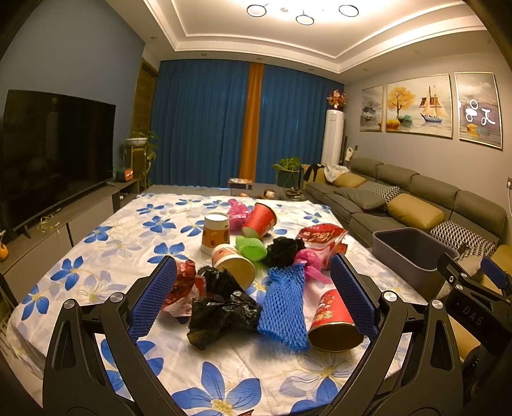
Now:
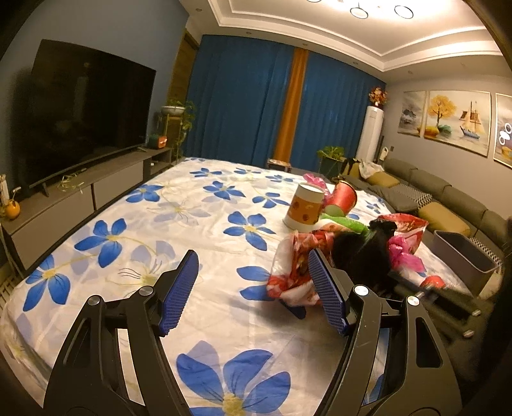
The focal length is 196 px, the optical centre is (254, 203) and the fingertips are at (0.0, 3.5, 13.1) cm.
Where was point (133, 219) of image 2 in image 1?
[88, 256]
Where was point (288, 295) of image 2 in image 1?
[166, 309]
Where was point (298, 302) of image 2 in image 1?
[177, 311]
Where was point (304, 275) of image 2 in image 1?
[177, 294]
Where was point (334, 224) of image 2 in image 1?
[224, 249]
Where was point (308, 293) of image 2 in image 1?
[182, 305]
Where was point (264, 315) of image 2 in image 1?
[161, 320]
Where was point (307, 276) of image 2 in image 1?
[179, 295]
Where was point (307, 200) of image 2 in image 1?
[211, 228]
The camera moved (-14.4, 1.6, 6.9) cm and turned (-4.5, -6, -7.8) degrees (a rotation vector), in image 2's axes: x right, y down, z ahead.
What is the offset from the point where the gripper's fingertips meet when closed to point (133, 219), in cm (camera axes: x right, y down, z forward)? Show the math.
Same point in image 1: (88, 256)
Lens distortion: too large to triangulate
Estimated depth ≈ 27.5 cm
Right of the camera ≈ -19.6 cm
Down from the camera ≈ 2.5 cm
Offset = (right, down, depth) - fingertips = (-19.6, 2.5, 27.5) - (0.0, 3.5, 13.1) = (-19.6, -1.0, 14.4) cm
Between the fingers? no
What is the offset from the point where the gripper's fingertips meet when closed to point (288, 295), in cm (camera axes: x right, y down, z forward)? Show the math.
Same point in image 1: (166, 309)
Lens distortion: too large to triangulate
Estimated depth ≈ 17.7 cm
Right of the camera ≈ 3.5 cm
Down from the camera ≈ 9.1 cm
Offset = (right, down, depth) - fingertips = (3.5, 9.1, 17.7) - (0.0, 3.5, 13.1) = (3.5, 5.6, 4.6) cm
Between the fingers? no
